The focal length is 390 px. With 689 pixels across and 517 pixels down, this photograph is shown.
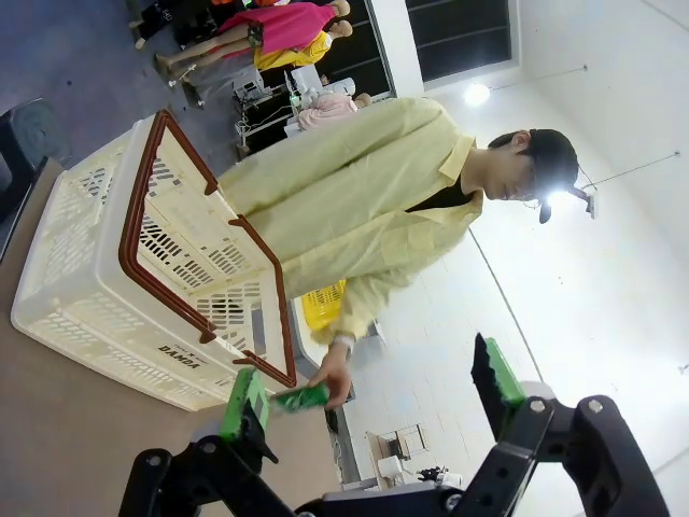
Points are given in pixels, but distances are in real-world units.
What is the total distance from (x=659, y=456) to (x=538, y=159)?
446.8 cm

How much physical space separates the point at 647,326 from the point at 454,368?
2576mm

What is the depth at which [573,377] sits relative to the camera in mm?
3935

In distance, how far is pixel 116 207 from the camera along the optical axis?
1.066 ft

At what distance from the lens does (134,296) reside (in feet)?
1.036

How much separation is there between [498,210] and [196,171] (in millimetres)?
5381

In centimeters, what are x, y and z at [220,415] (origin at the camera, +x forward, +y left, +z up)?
(69.0, 25.6, -26.8)

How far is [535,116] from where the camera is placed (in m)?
5.372

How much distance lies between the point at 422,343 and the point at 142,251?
4.371 meters

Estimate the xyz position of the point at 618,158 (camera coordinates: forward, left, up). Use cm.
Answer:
(442.0, -375.5, 165.9)

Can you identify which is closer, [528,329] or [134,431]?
[134,431]

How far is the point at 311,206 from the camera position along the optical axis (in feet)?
2.845

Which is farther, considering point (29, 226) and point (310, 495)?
point (310, 495)

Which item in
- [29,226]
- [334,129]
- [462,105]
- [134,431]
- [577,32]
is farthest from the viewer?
[462,105]

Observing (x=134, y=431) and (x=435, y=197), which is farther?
(x=435, y=197)

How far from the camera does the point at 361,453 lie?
4256mm

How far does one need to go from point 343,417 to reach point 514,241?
3.221 metres

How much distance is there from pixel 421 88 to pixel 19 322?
21.049ft

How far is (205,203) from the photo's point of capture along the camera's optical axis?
55.7cm

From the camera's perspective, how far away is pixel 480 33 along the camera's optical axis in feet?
16.472

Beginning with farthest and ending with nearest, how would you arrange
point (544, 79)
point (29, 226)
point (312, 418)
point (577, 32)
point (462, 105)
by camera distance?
point (462, 105) → point (544, 79) → point (577, 32) → point (312, 418) → point (29, 226)

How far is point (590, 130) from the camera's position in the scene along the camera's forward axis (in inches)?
186.41

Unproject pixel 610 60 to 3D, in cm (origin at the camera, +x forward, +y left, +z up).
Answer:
(358.2, -325.4, 271.3)
